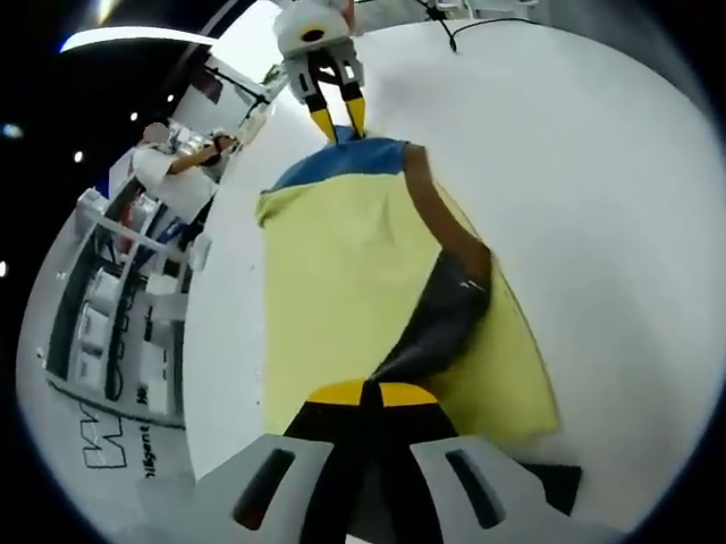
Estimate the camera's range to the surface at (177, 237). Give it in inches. 92.6 in
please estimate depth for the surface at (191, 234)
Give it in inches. 84.0 in
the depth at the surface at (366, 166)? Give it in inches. 8.7 in
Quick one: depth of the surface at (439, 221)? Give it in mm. 155 mm
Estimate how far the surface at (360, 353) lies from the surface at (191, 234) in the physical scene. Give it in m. 2.820 m
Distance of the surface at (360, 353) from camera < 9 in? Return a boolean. true
